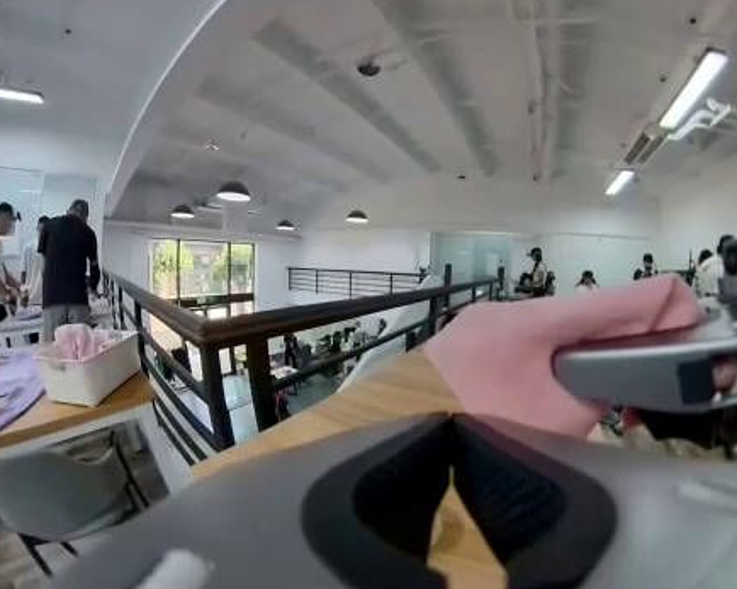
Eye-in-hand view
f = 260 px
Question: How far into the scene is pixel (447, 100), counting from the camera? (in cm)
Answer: 304.5 centimetres.

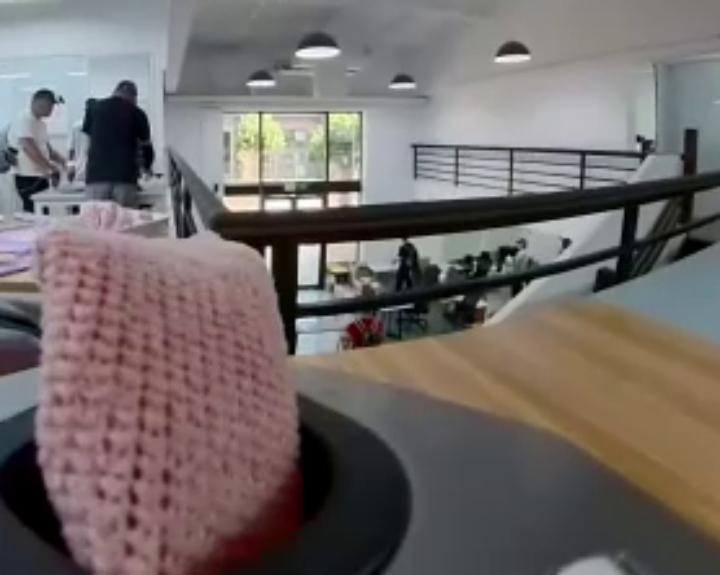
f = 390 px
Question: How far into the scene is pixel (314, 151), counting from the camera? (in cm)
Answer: 754.2 centimetres.

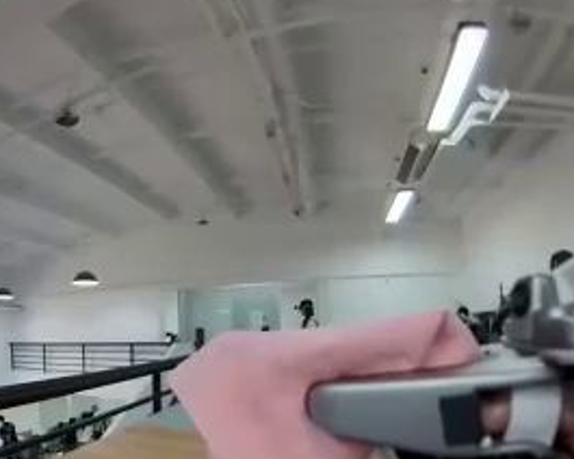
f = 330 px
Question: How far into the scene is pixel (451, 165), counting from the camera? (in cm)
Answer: 523.7 centimetres.

